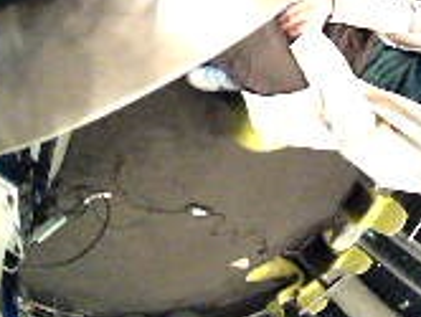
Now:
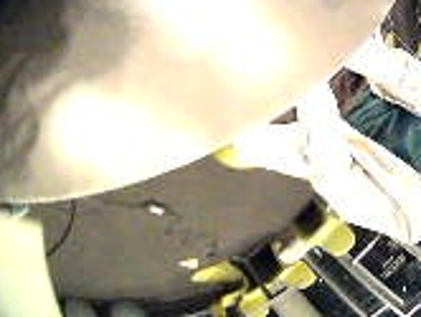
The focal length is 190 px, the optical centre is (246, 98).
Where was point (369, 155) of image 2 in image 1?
[393, 110]
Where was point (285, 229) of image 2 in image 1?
[334, 215]
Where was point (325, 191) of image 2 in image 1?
[351, 154]
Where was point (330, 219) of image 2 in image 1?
[379, 198]
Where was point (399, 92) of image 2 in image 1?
[412, 37]
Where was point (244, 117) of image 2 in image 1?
[205, 45]
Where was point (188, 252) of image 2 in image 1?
[238, 252]
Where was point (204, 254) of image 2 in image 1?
[254, 252]
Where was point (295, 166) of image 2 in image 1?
[320, 136]
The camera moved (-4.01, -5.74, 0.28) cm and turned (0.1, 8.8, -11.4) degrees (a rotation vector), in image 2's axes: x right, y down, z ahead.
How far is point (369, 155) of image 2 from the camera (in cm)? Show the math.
Match in image 1: (393, 110)
Lens distortion: too large to triangulate
Depth ≈ 41.0 cm
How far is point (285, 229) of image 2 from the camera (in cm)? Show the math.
Match in image 1: (334, 215)
Lens distortion: too large to triangulate
Depth ≈ 229.3 cm
